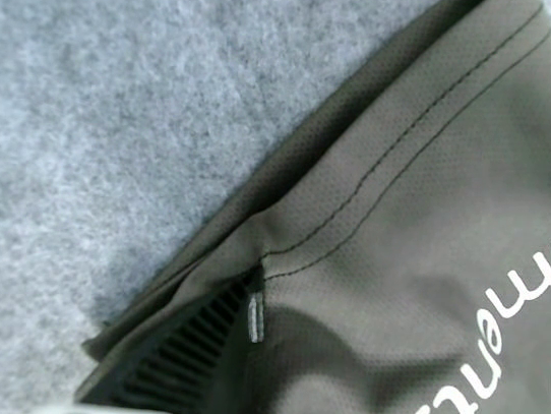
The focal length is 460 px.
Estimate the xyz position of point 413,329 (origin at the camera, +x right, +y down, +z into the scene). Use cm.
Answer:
(4.3, 3.8, 14.5)

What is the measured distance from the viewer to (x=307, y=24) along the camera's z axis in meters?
0.115

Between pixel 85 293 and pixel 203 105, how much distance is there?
0.056m

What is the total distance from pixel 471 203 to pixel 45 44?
122 mm

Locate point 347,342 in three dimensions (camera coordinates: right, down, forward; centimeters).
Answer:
(2.2, 4.1, 13.9)

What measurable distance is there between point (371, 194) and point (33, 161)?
0.086m

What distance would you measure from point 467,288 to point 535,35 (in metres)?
0.079

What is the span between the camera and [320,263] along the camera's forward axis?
0.427 feet

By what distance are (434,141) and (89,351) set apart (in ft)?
0.360

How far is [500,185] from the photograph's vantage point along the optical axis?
0.145 m

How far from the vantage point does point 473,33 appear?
0.127 m

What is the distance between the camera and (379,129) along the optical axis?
0.128 m

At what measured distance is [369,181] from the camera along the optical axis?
0.425 ft

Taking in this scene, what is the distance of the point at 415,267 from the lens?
14.1 cm

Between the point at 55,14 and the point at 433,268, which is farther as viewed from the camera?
the point at 433,268

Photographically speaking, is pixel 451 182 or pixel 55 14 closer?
pixel 55 14

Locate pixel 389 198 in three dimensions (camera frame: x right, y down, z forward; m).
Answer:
(0.033, -0.002, 0.133)

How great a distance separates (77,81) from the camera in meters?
0.105

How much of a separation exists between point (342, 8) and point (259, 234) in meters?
0.061

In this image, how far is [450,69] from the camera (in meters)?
0.129
